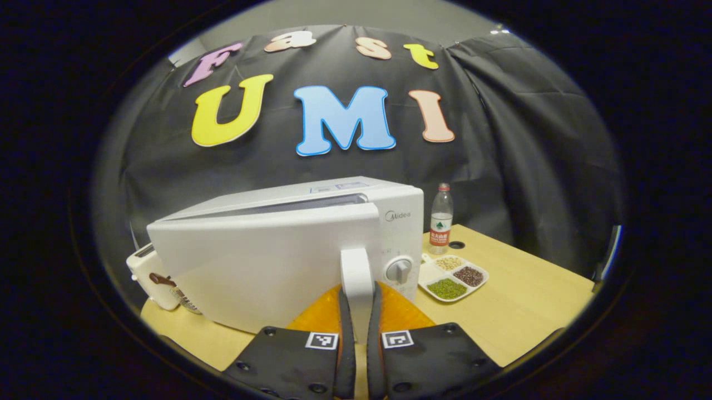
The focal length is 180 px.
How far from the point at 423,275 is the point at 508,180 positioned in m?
0.82

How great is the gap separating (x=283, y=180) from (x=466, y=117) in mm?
946

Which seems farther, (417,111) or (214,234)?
(417,111)

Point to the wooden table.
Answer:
[523, 300]

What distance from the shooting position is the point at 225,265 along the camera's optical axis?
139mm

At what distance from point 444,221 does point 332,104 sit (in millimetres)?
581

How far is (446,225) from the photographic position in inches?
17.57

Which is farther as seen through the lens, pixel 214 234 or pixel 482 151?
pixel 482 151

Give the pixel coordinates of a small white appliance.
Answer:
(158,292)

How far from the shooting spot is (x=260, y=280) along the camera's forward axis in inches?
5.86

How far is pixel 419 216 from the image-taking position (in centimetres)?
21.8

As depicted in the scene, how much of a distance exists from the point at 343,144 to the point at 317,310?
0.58m

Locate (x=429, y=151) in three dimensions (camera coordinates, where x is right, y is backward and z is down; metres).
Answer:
(0.302, -0.664, -0.240)

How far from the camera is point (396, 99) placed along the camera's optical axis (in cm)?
61.7

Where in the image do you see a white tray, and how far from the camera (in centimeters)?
(454, 273), 36.1 centimeters

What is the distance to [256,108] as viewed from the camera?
468 millimetres

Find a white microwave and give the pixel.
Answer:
[267,250]

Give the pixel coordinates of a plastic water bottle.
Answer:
[440,219]

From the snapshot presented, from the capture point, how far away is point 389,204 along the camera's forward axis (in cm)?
20.2

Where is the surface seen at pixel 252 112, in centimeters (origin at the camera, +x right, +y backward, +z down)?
(-36.5, -46.5, -35.9)

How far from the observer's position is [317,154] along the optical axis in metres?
0.57

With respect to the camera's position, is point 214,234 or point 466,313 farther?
point 466,313
